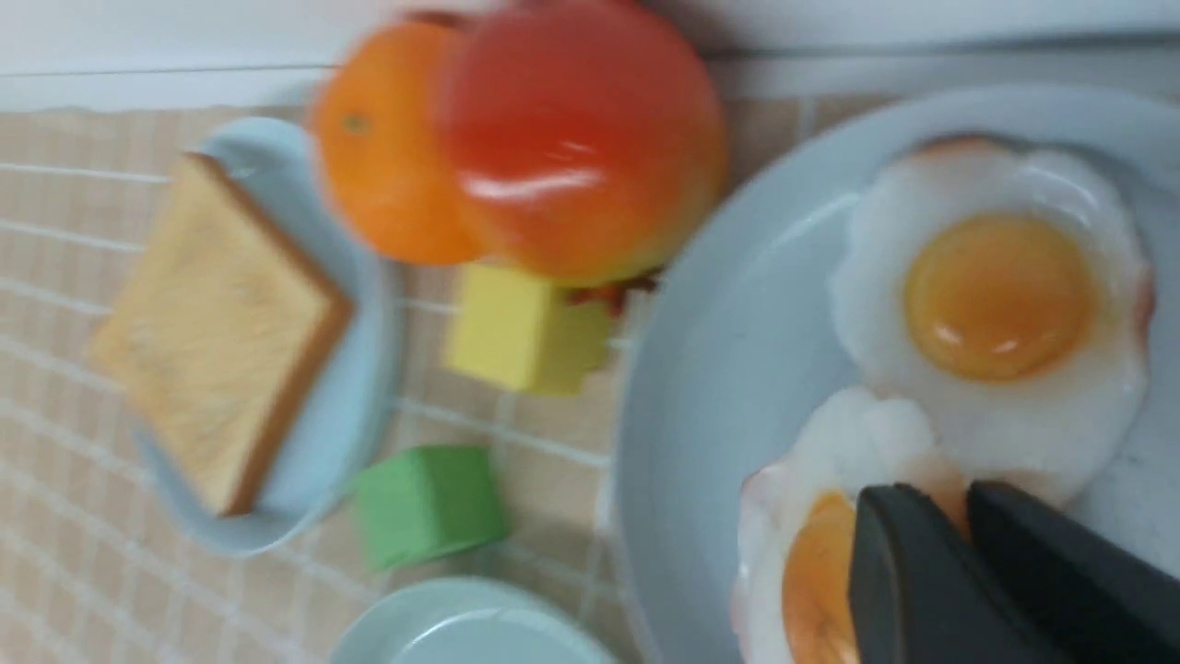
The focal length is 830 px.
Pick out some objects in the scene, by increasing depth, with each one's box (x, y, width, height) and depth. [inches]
1. fried egg: [829, 137, 324, 368], 7.5 in
2. large light blue plate: [616, 86, 564, 578], 9.5 in
3. yellow block: [444, 264, 170, 130], 10.0 in
4. orange fruit: [311, 19, 170, 246], 10.1 in
5. green block: [353, 445, 154, 125], 10.9 in
6. small light blue plate: [330, 577, 288, 87], 11.6 in
7. small light blue plate: [136, 118, 266, 438], 13.7 in
8. toast slice: [89, 154, 264, 362], 14.7 in

